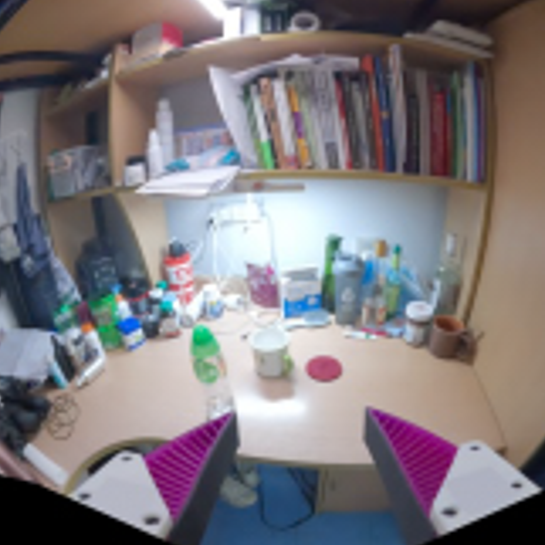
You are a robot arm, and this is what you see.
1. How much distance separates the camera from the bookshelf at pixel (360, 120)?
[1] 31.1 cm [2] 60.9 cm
2
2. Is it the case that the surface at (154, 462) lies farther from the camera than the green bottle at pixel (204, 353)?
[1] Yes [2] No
2
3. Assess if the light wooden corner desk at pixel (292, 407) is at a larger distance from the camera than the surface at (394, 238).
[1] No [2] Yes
1
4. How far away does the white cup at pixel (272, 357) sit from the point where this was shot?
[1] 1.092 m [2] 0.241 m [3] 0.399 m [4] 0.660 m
4
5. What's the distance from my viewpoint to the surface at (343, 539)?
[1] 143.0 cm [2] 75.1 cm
2
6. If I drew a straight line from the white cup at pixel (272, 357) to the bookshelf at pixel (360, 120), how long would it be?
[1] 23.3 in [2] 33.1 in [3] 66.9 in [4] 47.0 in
1
